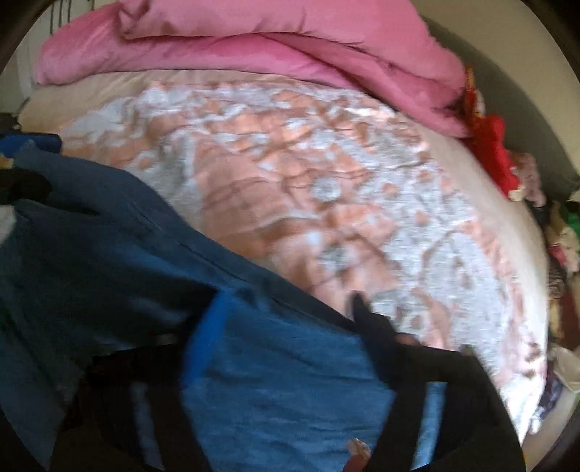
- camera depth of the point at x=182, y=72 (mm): 241
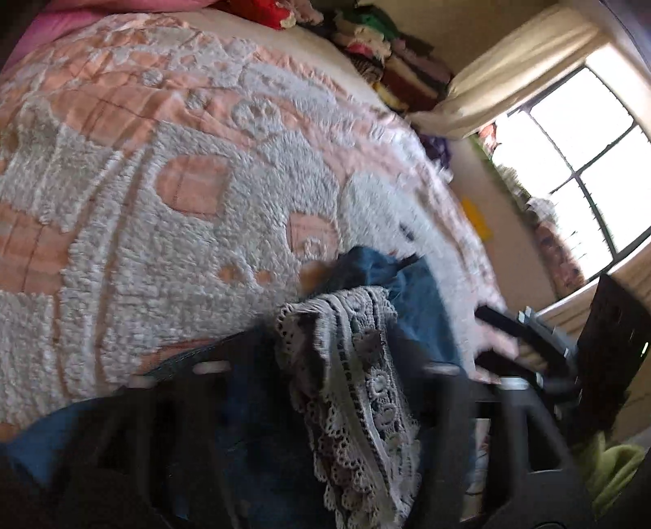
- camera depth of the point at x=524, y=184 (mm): 1332
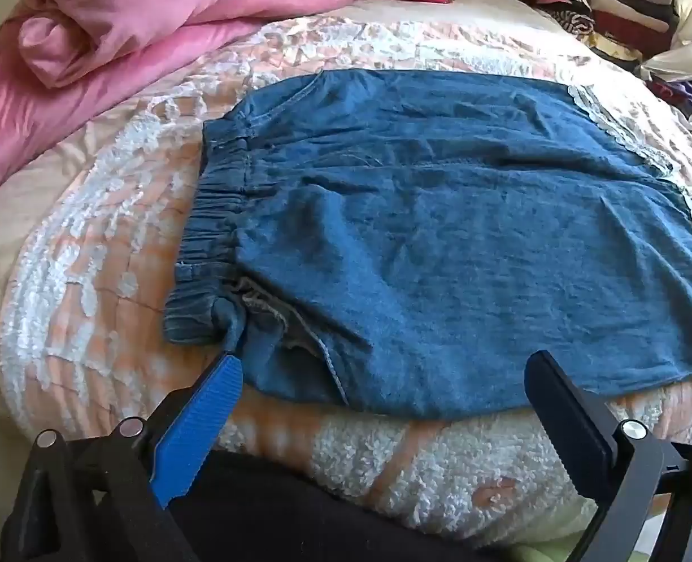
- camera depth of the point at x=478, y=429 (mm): 164
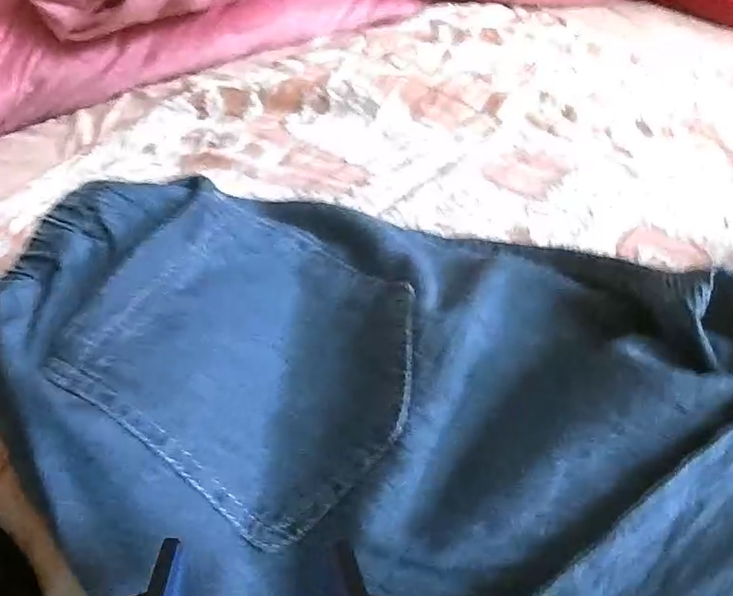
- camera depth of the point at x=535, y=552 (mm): 132
